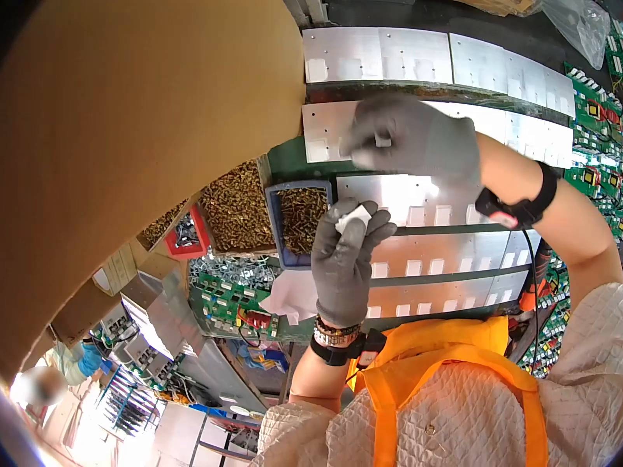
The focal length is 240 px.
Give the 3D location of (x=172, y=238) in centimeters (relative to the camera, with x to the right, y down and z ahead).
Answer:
(-27.4, 1.2, 41.5)

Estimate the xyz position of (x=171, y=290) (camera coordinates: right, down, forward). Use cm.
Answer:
(-33.9, 13.8, 49.5)

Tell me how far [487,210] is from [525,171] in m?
0.079

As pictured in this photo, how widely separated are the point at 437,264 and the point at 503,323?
0.913ft

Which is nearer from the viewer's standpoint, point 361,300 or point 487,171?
point 487,171

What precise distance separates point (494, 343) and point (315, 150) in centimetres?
50.6

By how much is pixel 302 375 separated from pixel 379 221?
0.271m

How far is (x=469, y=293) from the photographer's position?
0.404 meters

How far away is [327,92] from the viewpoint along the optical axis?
30.8 cm

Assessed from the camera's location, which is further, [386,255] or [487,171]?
[386,255]

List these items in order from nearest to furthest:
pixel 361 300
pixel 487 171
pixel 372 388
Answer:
pixel 487 171 → pixel 372 388 → pixel 361 300

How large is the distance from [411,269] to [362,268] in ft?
0.508

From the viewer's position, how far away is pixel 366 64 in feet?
0.852

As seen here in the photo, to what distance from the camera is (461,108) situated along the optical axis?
262mm

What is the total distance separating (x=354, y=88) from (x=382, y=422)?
1.383 feet

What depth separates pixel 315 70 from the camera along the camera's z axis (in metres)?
0.268

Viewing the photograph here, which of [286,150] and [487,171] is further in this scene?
[286,150]

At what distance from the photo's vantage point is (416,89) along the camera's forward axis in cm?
28.6

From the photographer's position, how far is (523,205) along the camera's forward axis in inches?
6.48

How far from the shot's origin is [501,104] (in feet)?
0.851

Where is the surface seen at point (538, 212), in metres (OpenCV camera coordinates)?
(0.219, -0.019, 0.153)

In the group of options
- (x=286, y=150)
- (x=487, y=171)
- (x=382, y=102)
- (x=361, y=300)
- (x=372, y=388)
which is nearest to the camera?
(x=487, y=171)

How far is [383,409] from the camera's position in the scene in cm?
18.9
